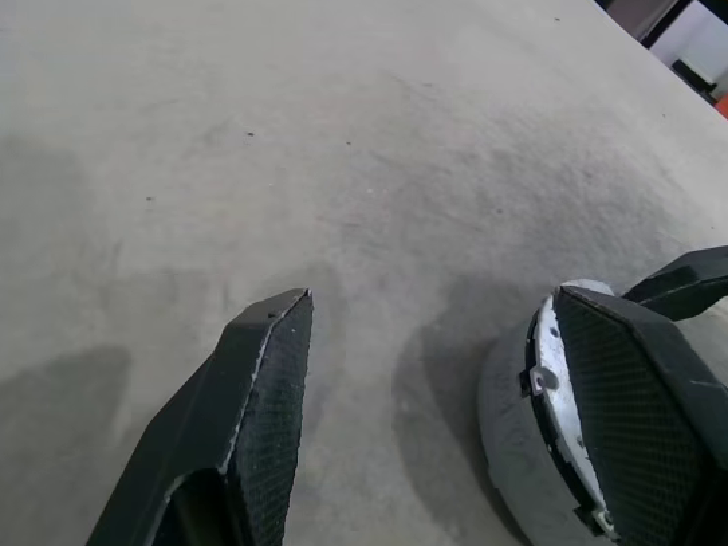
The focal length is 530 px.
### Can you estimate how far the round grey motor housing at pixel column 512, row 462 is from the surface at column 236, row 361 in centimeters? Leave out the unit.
9.1

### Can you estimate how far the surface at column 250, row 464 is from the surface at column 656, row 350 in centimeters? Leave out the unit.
5.7

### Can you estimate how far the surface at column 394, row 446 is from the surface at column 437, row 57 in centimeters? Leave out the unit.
23.3

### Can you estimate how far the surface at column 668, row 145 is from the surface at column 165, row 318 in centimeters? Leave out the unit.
39.9

